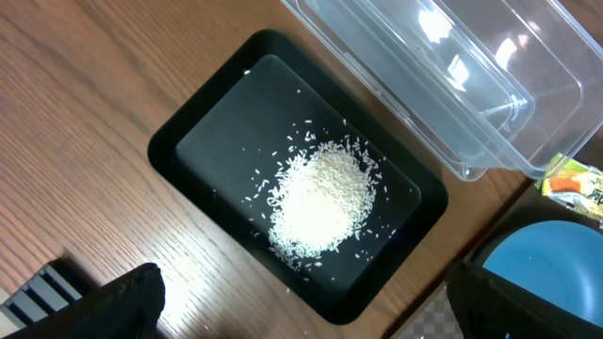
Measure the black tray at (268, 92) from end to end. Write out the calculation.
True size: about 28.7 cm
Endpoints: (202, 87), (401, 263)
Apparent size = sqrt((401 - 202)^2 + (263 - 87)^2) = 266 px
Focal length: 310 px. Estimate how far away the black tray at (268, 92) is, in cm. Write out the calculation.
Distance from the camera = focal length * true size / apparent size = 310 * 28.7 / 266 = 33.4 cm
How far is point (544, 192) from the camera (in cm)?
36.7
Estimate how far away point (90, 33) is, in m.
0.33
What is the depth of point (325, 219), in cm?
34.7
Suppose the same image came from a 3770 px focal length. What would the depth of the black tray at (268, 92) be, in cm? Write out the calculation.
Distance from the camera = focal length * true size / apparent size = 3770 * 28.7 / 266 = 406.8 cm
